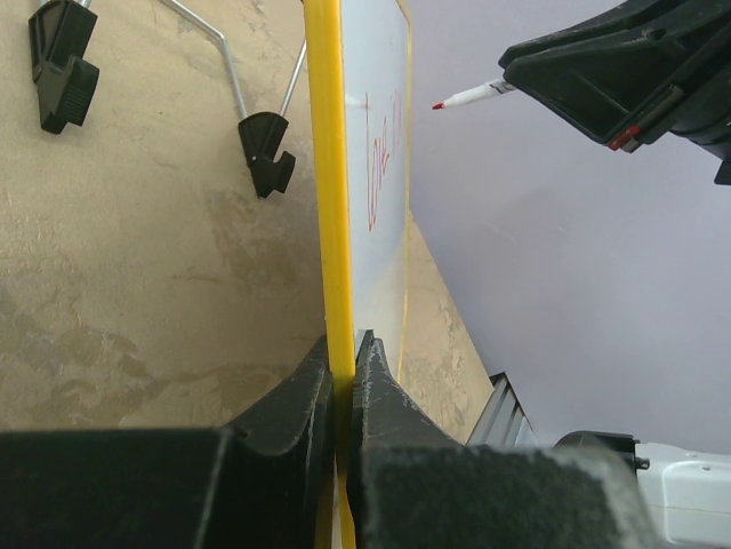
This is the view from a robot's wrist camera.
1. Which sits further from the lens, the spot at (45, 307) or the spot at (474, 23)?
[A] the spot at (45, 307)
[B] the spot at (474, 23)
[B]
2. What's the straight distance from the spot at (305, 168) over to the spot at (474, 23)?
[A] 20.5 centimeters
[B] 36.3 centimeters
[B]
3. What depth would a depth sensor at the camera report for the spot at (305, 168)?
[A] 82.8 centimeters
[B] 43.4 centimeters
[B]
4. Estimate the distance that separates the spot at (45, 307) and the spot at (86, 315). (Unit: cm)
1.7 centimeters.
5. Between the spot at (679, 279) and the spot at (72, 177), how far is it?
[A] 41.2 centimeters
[B] 63.8 centimeters
[B]
6. Compare the spot at (72, 177) with the spot at (679, 279): which one is closer to the camera?
[A] the spot at (679, 279)
[B] the spot at (72, 177)
[B]
7. Give me the depth of the spot at (86, 315).
[A] 49.5 centimeters
[B] 12.8 centimeters
[C] 31.6 centimeters
[D] 20.1 centimeters
[D]
